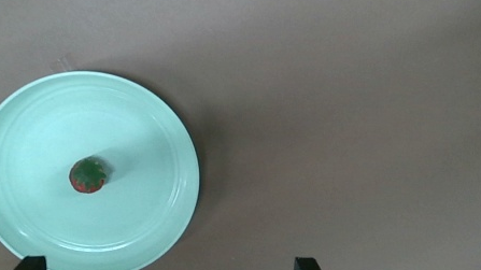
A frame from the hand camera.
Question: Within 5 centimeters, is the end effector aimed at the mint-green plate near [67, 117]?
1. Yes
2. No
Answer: 2.

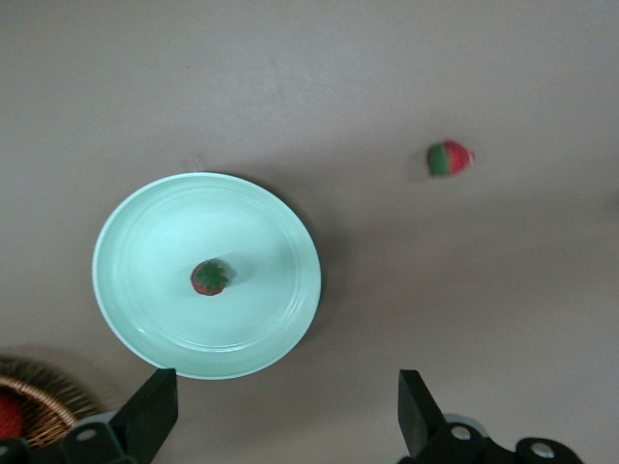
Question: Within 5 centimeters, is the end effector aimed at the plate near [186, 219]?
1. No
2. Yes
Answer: 1.

